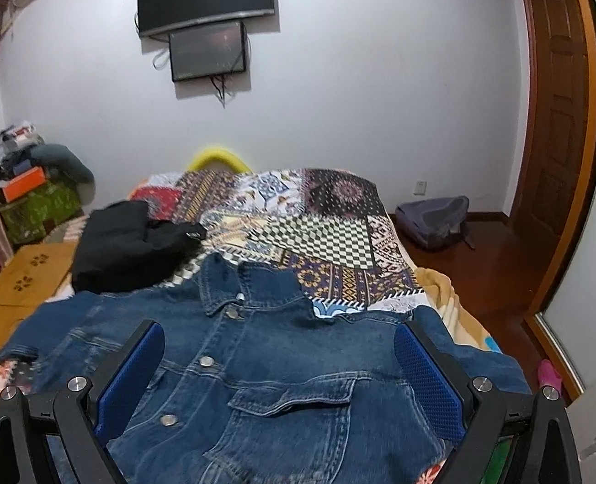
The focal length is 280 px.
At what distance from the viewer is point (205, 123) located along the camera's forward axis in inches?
54.03

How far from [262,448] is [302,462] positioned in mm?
44

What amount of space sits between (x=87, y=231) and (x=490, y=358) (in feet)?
2.509

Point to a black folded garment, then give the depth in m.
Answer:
[130, 245], 0.439 m

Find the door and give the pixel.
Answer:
[560,96]

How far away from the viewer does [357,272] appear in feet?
1.831

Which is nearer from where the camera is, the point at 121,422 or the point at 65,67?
the point at 121,422

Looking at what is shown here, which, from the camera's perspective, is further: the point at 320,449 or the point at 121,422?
the point at 320,449

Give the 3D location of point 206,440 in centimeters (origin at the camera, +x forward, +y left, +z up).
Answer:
(20.6, 8.2, -18.6)

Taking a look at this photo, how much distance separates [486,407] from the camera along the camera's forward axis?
5.6cm

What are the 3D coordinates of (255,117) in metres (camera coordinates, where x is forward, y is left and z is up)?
(1.388, 0.219, 0.664)

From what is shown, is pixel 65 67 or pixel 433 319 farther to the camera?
pixel 65 67

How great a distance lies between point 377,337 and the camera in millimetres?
322

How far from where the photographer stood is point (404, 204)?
1.573 meters

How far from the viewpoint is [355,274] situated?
547 millimetres

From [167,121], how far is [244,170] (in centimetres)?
52.6

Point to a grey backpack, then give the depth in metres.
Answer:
(431, 218), 1.441 metres

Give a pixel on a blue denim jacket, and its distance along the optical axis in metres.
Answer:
(277, 383), 0.290 metres

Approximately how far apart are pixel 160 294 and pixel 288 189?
18.60 inches

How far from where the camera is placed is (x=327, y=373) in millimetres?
292

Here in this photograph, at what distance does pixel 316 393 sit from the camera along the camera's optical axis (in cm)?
23.8
